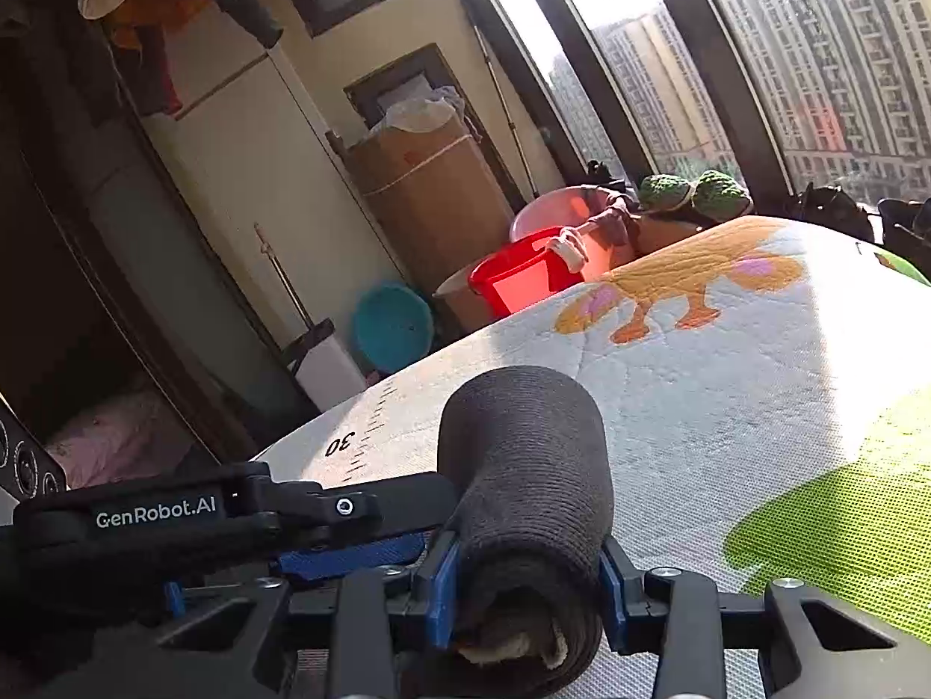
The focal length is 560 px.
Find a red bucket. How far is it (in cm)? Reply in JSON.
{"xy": [521, 274], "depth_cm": 148.0}
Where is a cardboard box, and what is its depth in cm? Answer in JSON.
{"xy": [430, 190], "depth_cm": 192.0}
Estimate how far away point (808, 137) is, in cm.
96.7
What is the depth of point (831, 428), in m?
0.192
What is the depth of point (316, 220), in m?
2.076
